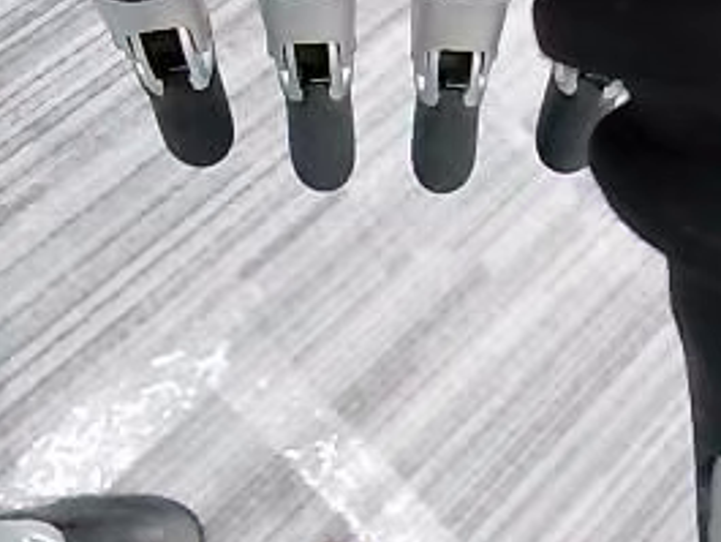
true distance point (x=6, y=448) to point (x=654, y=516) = 501 millimeters
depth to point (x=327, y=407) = 609 millimeters
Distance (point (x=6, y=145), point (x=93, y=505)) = 257 millimeters
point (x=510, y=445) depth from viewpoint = 637 millimeters
